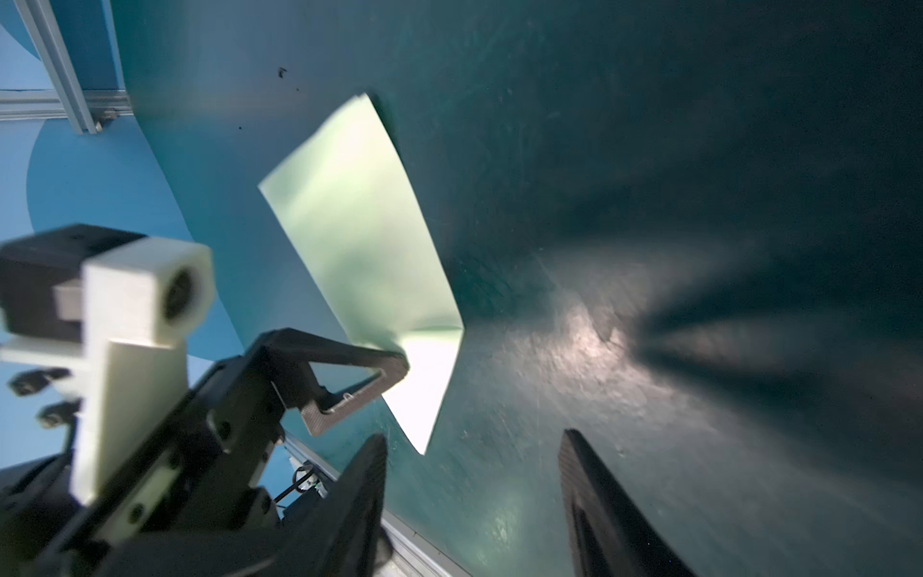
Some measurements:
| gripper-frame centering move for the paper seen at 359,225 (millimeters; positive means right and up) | -54, 28 |
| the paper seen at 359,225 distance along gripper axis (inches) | 4.1 |
